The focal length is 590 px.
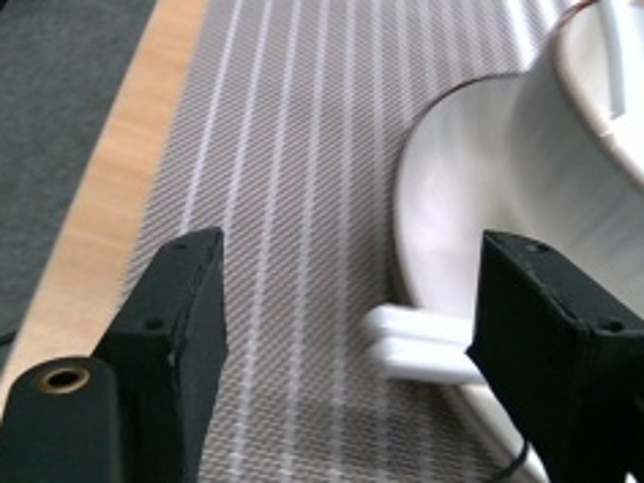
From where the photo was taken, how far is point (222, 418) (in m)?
0.150

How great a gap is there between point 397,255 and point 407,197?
3.3cm

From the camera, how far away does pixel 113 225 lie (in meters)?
0.174

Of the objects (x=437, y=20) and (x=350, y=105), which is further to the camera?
(x=437, y=20)

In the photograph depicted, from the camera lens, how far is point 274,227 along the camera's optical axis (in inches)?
7.51

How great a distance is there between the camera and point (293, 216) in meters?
0.196

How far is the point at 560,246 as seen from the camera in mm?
159

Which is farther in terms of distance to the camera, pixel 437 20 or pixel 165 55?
pixel 437 20

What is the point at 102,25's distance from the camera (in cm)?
119.1

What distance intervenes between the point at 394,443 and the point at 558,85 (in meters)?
0.102

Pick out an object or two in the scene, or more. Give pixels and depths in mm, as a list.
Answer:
- white chopsticks (405,334): 133 mm

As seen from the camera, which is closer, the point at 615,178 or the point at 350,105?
the point at 615,178

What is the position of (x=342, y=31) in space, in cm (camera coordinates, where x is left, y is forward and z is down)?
(-0.9, 26.5, -9.4)

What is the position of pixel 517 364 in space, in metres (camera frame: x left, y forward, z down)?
(-0.029, 0.089, 0.018)

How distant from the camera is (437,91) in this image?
0.260 m

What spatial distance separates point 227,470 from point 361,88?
0.531ft

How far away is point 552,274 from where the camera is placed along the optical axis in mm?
86

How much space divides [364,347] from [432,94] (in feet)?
0.429
